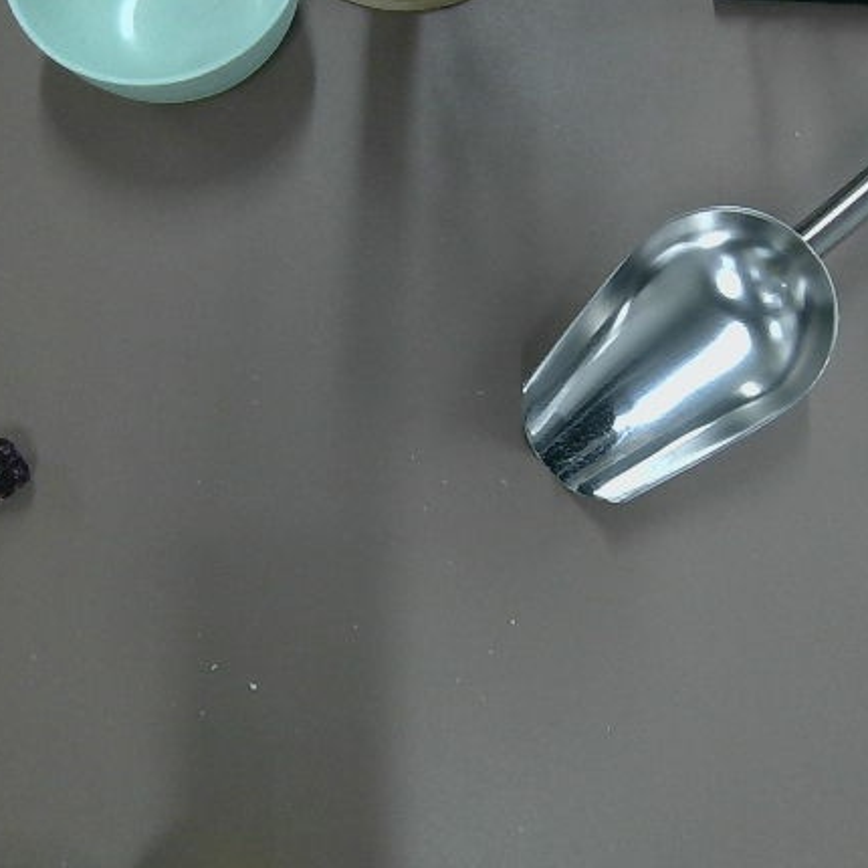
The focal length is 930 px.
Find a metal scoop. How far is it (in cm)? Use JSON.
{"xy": [711, 332], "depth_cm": 42.1}
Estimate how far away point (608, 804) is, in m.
0.406
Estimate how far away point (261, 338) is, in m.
0.442
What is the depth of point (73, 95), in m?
0.463
